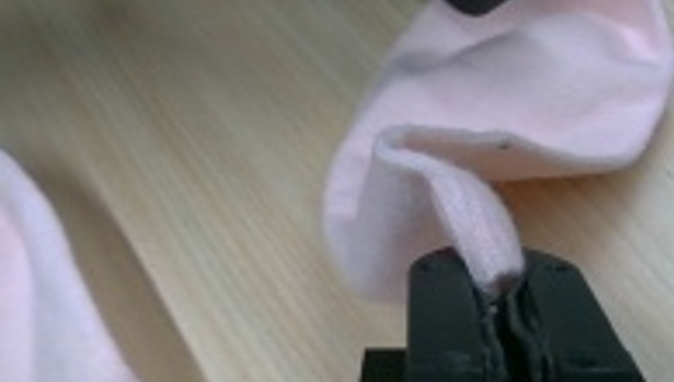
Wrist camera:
how far away is the spot at pixel 529,262 from the camera in this shot
Tell me briefly. Answer: 9.6 cm.
The spot at pixel 192,376 — depth? Tell me briefly. Answer: Maybe 18.1 cm.
What is the distance between the camera and the spot at pixel 279,88? Tell me briefly. Answer: Roughly 21.6 cm from the viewpoint.
Which is nearest the camera out of the spot at pixel 481,265 and the spot at pixel 154,43? Tell me briefly. Answer: The spot at pixel 481,265 is closest.
